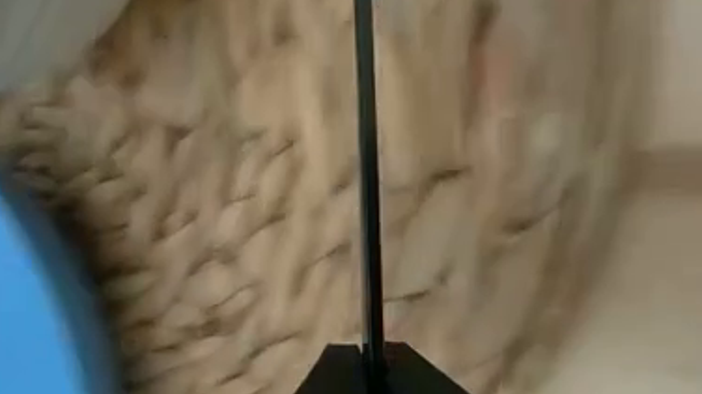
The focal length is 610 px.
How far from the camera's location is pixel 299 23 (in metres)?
0.154

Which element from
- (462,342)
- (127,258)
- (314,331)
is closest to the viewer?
(462,342)

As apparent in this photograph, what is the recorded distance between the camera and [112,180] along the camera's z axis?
8.09 inches

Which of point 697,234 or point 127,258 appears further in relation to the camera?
point 127,258

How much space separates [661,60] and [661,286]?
4.3 centimetres

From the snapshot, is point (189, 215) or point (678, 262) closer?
point (678, 262)

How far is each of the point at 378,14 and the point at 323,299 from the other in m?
0.073

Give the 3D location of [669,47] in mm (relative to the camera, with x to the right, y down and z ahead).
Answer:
(57, -26, 114)

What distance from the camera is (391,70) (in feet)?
0.464

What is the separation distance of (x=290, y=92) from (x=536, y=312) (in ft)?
0.266

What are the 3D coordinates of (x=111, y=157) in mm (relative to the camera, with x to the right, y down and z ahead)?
(-82, -13, 205)

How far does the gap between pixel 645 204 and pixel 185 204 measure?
127 millimetres

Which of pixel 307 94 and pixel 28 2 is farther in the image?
pixel 307 94

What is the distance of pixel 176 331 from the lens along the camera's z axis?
0.652 ft

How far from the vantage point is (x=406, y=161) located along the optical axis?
0.466ft

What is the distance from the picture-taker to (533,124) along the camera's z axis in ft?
0.413

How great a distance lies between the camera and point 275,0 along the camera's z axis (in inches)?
6.22

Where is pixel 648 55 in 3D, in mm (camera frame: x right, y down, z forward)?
(54, -25, 116)

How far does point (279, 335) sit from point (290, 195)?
0.138 ft

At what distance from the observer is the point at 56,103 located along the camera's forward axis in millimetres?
219

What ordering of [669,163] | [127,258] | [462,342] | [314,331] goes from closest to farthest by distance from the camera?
[669,163], [462,342], [314,331], [127,258]

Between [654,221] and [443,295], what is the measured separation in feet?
0.154

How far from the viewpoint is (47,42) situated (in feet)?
0.452
